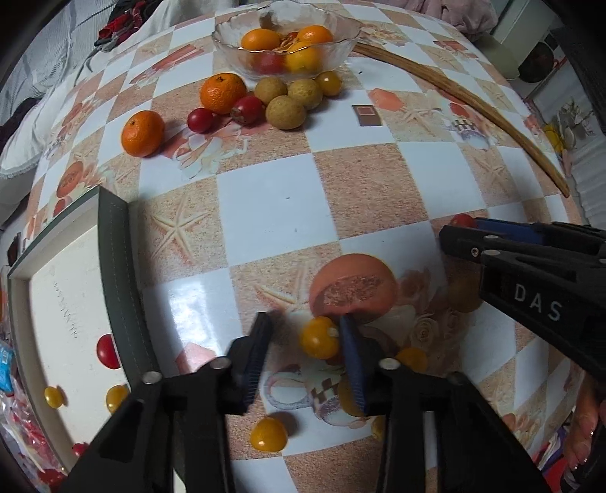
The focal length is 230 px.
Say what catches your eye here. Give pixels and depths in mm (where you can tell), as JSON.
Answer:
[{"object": "white tray", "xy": [53, 288]}, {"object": "yellow cherry tomato", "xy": [319, 338], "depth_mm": 110}]

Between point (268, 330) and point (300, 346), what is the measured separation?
0.022 metres

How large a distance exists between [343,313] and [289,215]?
0.213ft

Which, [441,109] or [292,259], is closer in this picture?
[292,259]

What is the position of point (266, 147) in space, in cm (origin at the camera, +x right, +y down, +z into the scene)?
(-2.7, -7.6, 14.6)

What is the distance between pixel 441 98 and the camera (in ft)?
0.542

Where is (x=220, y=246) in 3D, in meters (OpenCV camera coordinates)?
(-0.050, -0.008, 0.132)

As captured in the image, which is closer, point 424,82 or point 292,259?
point 292,259

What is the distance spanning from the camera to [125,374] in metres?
0.083

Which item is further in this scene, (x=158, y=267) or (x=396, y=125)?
(x=396, y=125)

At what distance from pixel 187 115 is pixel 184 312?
0.158 metres

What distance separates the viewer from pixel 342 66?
0.167 meters

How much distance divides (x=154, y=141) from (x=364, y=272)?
0.575 feet

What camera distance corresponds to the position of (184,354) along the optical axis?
0.120m

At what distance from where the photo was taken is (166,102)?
15.5cm

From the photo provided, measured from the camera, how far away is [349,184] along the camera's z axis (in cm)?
14.2

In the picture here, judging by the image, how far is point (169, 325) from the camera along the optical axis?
12.3cm

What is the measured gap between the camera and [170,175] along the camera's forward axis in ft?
0.462
